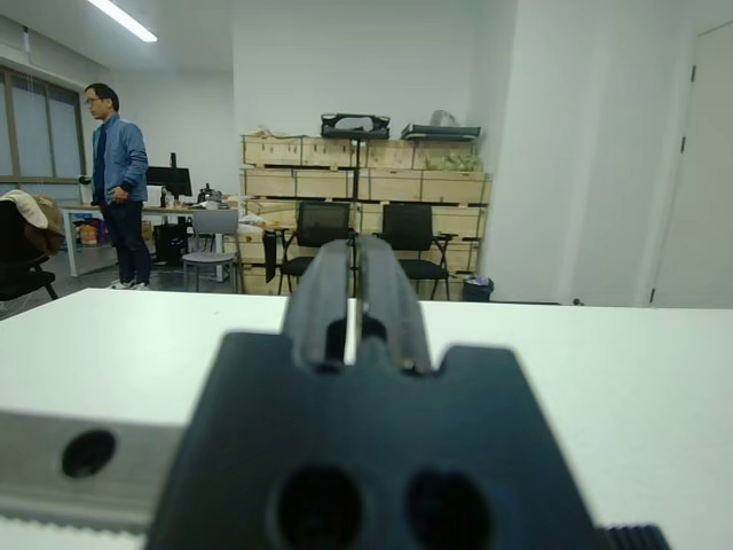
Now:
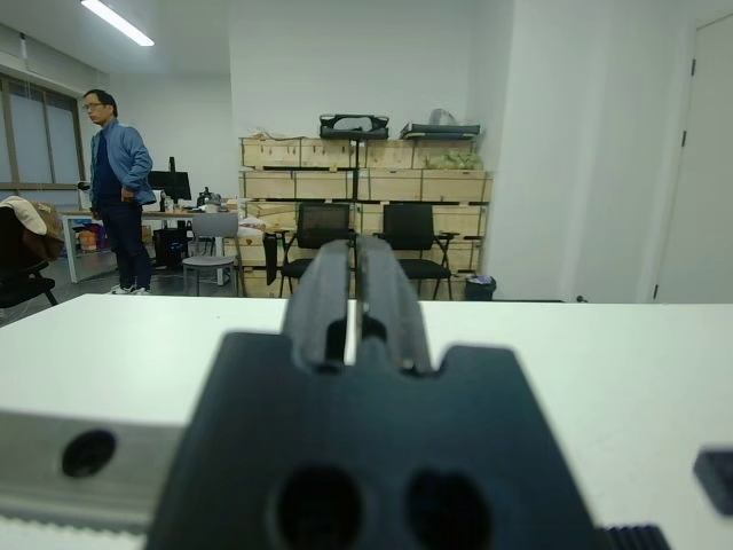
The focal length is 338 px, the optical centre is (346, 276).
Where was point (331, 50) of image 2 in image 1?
[334, 50]
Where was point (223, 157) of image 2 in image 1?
[225, 154]
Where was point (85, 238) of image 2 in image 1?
[85, 233]
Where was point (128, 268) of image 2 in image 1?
[128, 263]
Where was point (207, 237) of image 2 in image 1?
[208, 234]
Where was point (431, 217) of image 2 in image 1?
[430, 217]
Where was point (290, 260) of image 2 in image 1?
[289, 258]
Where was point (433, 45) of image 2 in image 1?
[436, 46]
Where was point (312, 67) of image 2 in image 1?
[314, 65]
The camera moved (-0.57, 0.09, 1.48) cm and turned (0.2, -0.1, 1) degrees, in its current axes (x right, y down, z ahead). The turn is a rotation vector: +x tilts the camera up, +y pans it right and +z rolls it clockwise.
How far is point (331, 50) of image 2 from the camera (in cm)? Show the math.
Same point in image 1: (334, 50)
Lens distortion: small
With the camera's turn undone = (334, 50) rotated by (-0.2, 0.1, -1) degrees = (331, 52)
Disparity in y = 52 − 50 = 2 px, too small to triangulate
Depth ≈ 289.1 cm
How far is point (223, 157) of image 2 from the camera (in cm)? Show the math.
Same point in image 1: (225, 154)
Lens distortion: small
With the camera's turn undone = (225, 154) rotated by (-0.2, 0.1, -1) degrees = (224, 158)
Disparity in x = 224 − 223 = 1 px, too small to triangulate
Depth ≈ 411.9 cm
